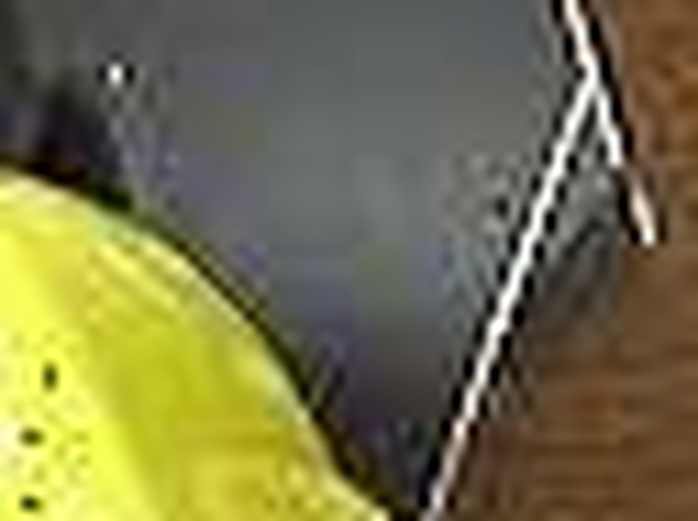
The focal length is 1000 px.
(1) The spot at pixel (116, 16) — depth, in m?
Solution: I'd estimate 0.44 meters.
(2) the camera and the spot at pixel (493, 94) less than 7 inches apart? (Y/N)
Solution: N.
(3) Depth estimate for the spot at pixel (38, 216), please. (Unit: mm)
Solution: Close to 170 millimeters.
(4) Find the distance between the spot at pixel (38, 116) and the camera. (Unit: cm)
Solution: 43 centimeters, roughly.
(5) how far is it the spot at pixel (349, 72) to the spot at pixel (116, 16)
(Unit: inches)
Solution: Best guess: 4 inches.
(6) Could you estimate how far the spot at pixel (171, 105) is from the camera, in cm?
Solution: That's 43 centimeters.
